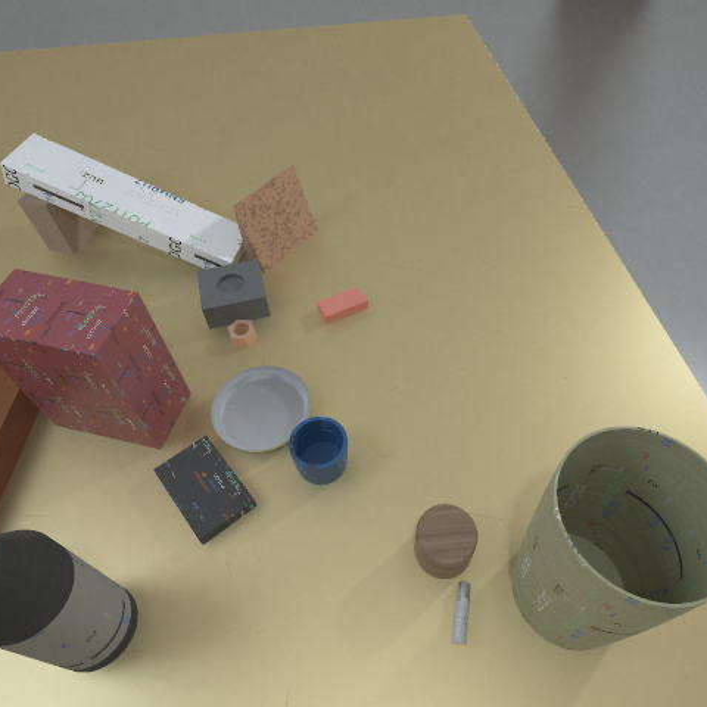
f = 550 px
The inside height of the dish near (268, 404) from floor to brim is 0.5 inches.
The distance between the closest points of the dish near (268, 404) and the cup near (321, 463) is 0.3 inches.
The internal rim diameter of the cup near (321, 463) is 1.7 inches.
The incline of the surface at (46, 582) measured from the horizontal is 64 degrees.
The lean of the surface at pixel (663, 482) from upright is 1 degree.
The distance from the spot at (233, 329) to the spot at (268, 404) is 3.9 inches.
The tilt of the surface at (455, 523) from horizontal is 0 degrees.
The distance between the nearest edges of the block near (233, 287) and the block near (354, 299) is 2.1 inches.
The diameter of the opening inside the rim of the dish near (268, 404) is 3.5 inches.
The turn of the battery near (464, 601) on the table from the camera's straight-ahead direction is 16 degrees.
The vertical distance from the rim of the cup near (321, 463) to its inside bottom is 1.4 inches.
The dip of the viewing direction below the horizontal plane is 53 degrees.
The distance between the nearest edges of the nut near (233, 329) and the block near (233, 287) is 0.3 inches.
